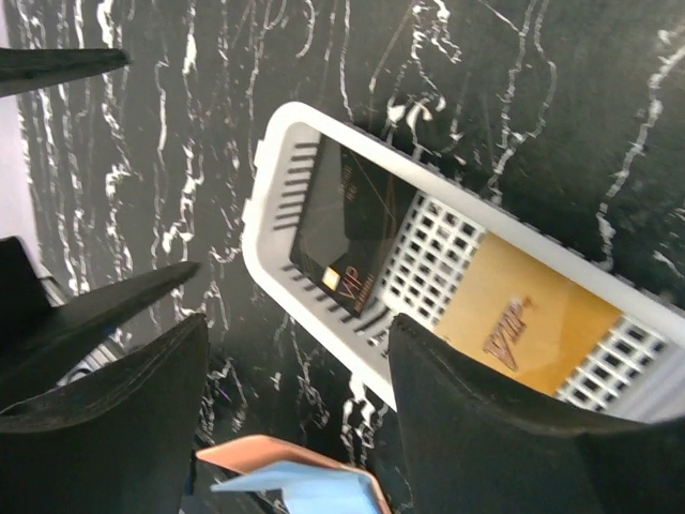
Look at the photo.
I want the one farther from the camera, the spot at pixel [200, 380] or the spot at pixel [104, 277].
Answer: It's the spot at pixel [104, 277].
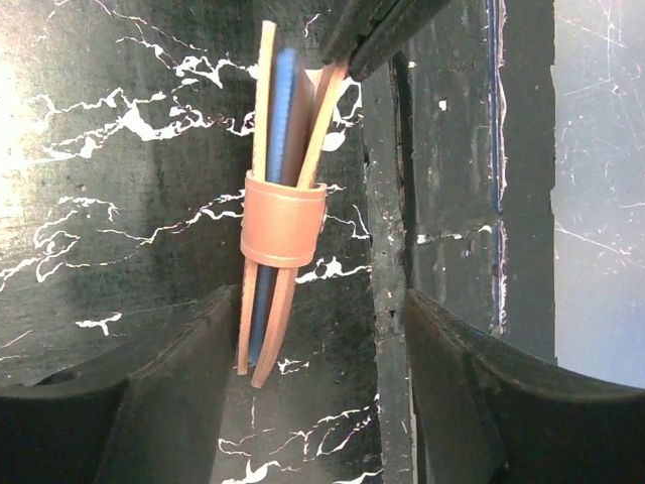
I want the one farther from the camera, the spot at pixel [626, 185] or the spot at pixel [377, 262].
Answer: It's the spot at pixel [626, 185].
